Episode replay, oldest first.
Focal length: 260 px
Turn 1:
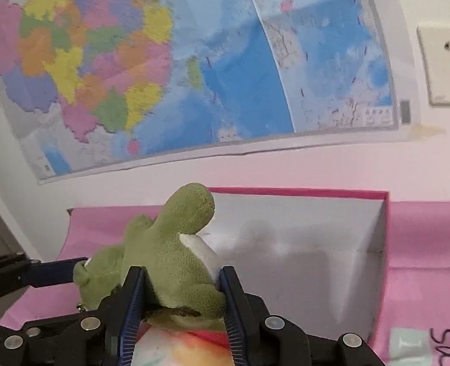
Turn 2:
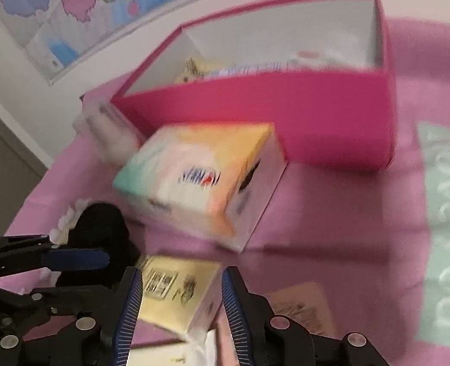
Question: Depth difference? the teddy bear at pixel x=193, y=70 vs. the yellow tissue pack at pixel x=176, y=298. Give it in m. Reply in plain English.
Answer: Depth difference is 0.190 metres.

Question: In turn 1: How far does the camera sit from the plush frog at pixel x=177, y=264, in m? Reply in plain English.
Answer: Estimated at 0.115 metres.

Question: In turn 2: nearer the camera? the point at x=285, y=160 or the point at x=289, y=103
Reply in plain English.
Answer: The nearer one is the point at x=289, y=103.

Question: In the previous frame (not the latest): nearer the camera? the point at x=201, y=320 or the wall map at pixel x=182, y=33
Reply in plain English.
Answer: The point at x=201, y=320 is nearer.

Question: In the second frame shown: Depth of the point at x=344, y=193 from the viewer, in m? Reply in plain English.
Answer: About 0.188 metres.

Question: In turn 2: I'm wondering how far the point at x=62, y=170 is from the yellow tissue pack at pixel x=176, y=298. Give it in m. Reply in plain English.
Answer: ~0.429 metres

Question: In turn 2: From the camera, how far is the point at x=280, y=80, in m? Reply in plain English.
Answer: I'd say 0.158 metres.

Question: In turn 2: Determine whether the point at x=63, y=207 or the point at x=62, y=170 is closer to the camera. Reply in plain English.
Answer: Closer: the point at x=63, y=207

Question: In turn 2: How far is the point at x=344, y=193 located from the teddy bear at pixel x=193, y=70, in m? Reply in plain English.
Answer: My estimate is 0.263 metres.

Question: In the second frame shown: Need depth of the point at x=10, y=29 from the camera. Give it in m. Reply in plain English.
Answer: Somewhere near 0.494 metres.

